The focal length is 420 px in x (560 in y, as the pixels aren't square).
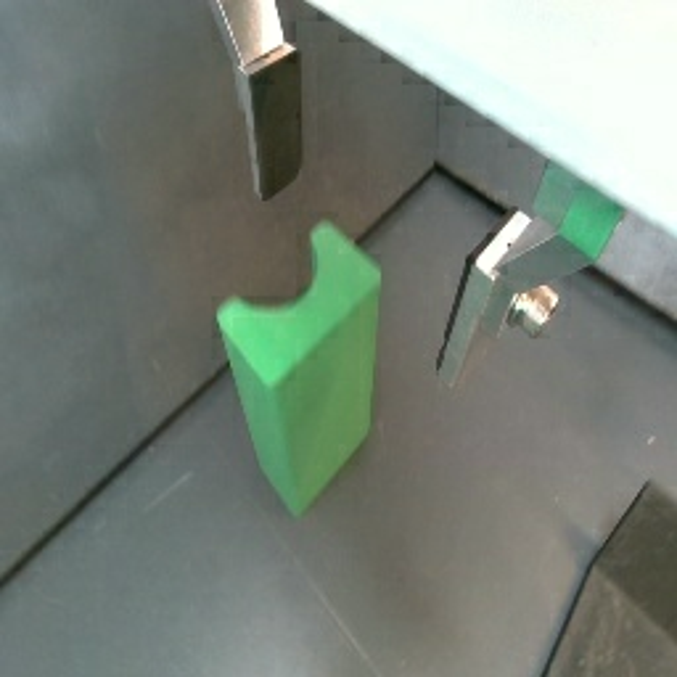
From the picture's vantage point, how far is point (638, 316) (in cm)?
28.2

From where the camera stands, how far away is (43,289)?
0.698ft

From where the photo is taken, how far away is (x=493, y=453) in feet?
0.78

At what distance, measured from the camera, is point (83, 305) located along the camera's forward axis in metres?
0.22

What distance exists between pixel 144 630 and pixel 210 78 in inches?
9.23

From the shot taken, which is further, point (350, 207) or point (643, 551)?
point (350, 207)

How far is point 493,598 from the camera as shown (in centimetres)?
20.3

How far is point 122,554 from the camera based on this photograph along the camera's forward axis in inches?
8.58

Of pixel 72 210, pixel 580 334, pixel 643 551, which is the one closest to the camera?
pixel 643 551

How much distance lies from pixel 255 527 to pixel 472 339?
0.15 m

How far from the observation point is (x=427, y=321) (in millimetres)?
285

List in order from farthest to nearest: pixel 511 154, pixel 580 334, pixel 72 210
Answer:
pixel 511 154 > pixel 580 334 > pixel 72 210

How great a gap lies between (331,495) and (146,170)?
6.86 inches

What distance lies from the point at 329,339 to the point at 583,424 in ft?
0.59

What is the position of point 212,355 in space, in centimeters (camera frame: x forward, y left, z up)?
(25.8, 7.3, -0.7)

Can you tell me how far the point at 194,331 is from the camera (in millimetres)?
252

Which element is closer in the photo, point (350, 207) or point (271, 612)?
point (271, 612)

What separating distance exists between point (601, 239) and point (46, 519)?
0.26 metres

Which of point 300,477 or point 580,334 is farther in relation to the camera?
point 580,334

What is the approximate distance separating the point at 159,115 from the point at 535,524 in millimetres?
271

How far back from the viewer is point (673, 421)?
0.803 feet

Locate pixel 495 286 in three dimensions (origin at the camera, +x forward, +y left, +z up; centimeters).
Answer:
(11.0, -4.4, 1.1)

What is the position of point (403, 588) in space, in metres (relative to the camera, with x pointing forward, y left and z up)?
(0.207, -0.036, -0.093)
